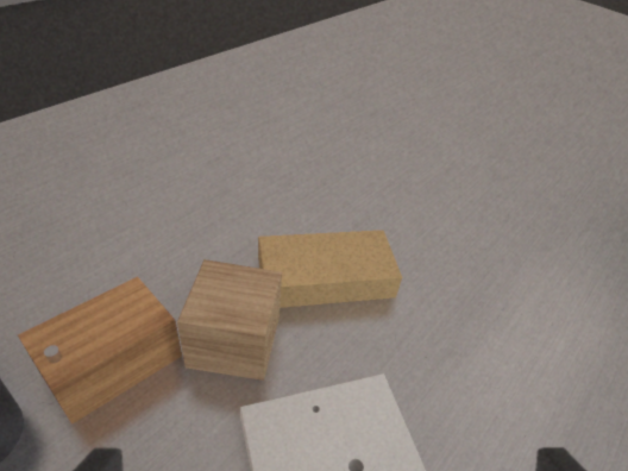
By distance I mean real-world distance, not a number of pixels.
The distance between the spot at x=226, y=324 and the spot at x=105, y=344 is 2.9 inches.
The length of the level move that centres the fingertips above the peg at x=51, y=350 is 7.4 inches.
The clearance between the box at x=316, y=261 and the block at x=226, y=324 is 0.3 inches.
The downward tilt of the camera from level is 43°.
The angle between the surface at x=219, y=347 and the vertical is 0°.
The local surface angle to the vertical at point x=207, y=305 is 90°.
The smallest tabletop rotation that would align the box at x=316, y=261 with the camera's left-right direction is 10°.
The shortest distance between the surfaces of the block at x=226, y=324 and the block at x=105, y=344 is 0.2 inches.
